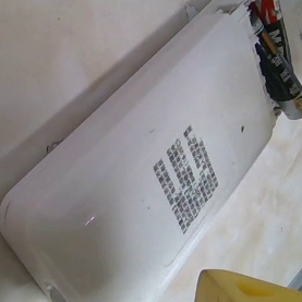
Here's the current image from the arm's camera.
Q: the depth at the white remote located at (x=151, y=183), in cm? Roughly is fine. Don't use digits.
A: eleven centimetres
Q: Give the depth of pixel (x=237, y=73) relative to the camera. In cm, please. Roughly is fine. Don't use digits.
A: fourteen centimetres
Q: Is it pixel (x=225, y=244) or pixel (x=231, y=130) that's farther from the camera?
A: pixel (x=225, y=244)
